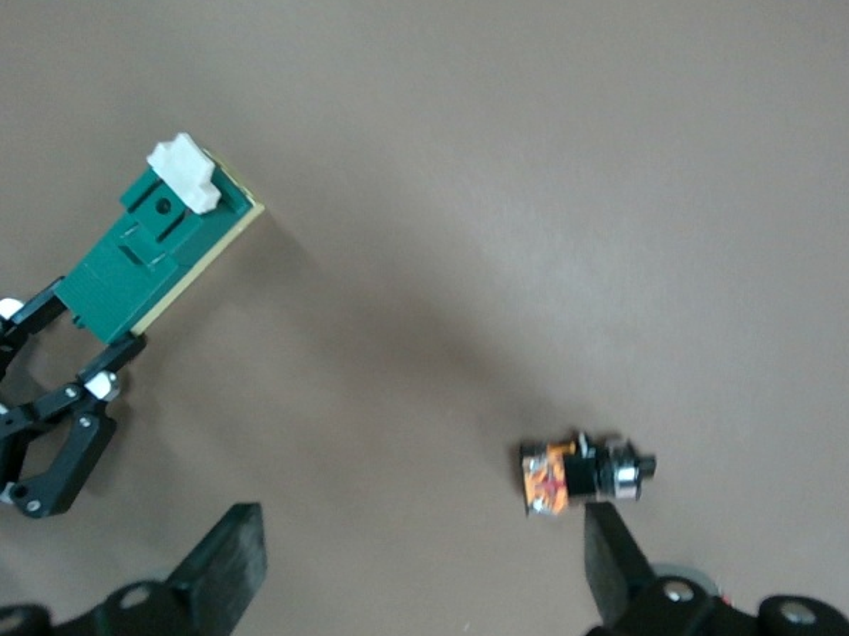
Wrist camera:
Prompt: does the small red push-button seen at (x=582, y=473) fall within 4.6in of gripper tips
Format: JSON
Response: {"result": false}

